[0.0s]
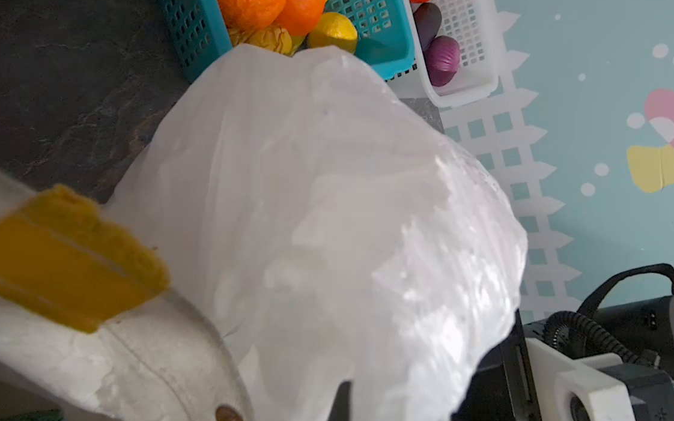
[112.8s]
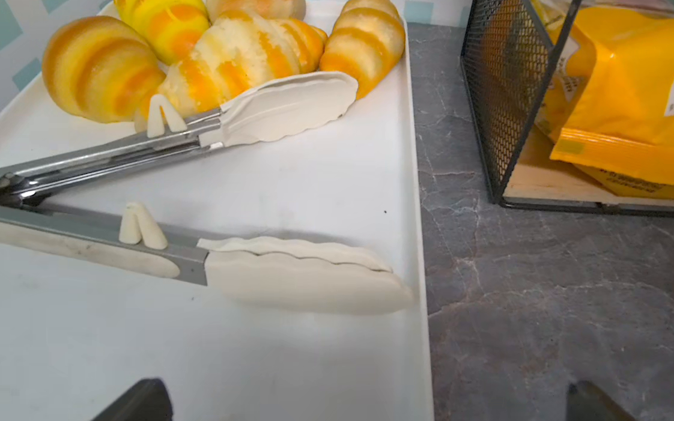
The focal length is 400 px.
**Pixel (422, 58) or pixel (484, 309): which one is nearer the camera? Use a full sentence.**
Pixel (422, 58) and pixel (484, 309) differ in depth, and the closer of them is pixel (484, 309).

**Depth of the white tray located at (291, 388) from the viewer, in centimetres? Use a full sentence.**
The distance between the lens and the white tray located at (291, 388) is 18 cm.

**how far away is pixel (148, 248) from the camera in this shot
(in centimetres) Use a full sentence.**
Seen from the camera, pixel (148, 248) lies at a depth of 19 cm.

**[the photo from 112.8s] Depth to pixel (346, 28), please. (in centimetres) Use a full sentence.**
Pixel (346, 28) appears at a camera distance of 30 cm.

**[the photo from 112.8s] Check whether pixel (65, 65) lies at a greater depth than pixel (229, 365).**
Yes

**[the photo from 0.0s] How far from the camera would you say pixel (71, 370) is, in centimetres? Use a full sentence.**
Measured from the camera, pixel (71, 370) is 15 cm away.

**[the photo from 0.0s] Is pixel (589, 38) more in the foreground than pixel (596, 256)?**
Yes

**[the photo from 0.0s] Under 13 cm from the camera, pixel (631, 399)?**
No

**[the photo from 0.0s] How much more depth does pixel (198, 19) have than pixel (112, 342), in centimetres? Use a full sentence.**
Pixel (198, 19) is farther from the camera than pixel (112, 342) by 16 cm.

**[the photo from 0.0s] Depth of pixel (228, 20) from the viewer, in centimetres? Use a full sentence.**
The camera sees pixel (228, 20) at a depth of 30 cm.

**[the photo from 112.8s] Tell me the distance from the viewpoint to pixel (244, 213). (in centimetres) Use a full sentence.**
Pixel (244, 213) sits 24 cm from the camera.

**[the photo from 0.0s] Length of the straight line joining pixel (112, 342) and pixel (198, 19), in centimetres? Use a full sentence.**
As the crow flies, pixel (112, 342) to pixel (198, 19) is 23 cm.

